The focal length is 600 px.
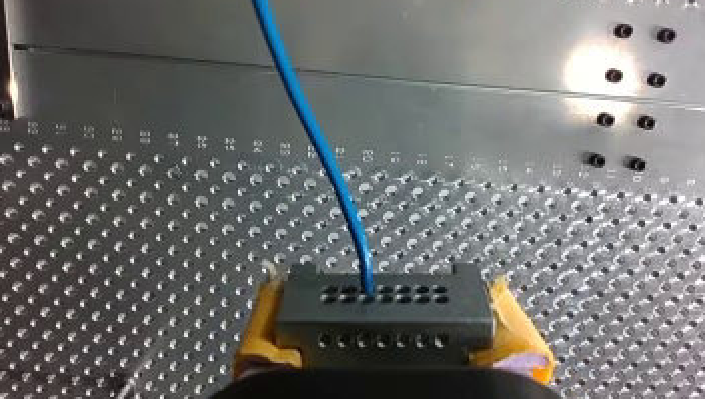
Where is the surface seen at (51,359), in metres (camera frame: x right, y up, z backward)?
(-0.243, -0.130, -0.495)

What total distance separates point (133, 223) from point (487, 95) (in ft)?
0.911

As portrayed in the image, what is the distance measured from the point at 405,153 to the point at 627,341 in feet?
0.784

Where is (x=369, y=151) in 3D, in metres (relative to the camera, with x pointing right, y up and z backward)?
(0.012, 0.035, -0.440)

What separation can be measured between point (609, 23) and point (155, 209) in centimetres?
35.0

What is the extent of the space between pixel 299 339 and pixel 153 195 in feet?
1.192

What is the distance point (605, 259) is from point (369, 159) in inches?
7.82

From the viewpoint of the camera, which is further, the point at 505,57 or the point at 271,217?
the point at 271,217

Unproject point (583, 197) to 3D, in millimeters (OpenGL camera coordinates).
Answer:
(173, 2, -445)

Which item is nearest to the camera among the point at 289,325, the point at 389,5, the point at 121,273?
the point at 289,325

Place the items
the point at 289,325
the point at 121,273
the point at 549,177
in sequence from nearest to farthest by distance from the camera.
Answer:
1. the point at 289,325
2. the point at 549,177
3. the point at 121,273

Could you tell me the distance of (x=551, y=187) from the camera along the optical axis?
44.4 cm

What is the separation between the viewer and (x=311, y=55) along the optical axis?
0.422 m

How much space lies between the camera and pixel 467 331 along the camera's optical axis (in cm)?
11.7

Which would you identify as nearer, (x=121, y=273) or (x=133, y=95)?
(x=133, y=95)

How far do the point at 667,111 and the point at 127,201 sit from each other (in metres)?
0.398

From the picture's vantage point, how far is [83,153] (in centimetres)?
44.6

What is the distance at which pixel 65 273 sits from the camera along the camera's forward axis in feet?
1.547

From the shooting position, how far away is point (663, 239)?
1.485 ft

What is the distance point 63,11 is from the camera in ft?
1.373

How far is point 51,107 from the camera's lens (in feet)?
1.433

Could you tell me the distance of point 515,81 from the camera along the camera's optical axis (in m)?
0.423

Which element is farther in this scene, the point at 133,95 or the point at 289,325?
the point at 133,95
